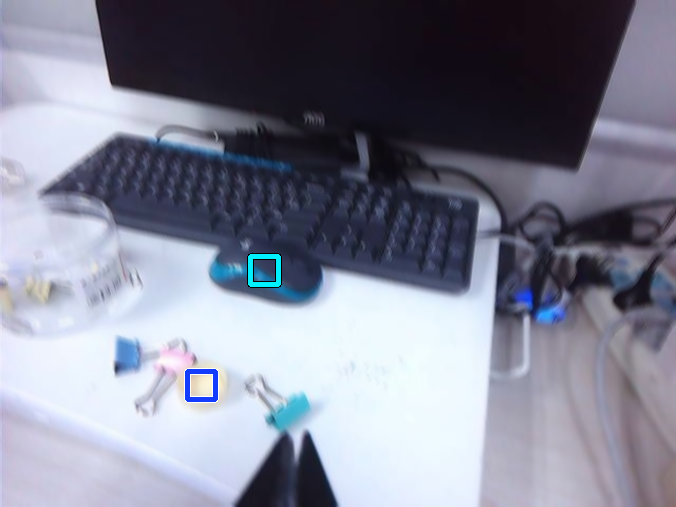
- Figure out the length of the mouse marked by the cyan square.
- 3.7 in.
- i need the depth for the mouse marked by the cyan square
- 15.5 in.
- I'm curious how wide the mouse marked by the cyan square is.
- 2.0 in.
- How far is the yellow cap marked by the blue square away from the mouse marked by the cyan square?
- 4.2 in.
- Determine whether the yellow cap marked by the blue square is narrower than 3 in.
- Yes.
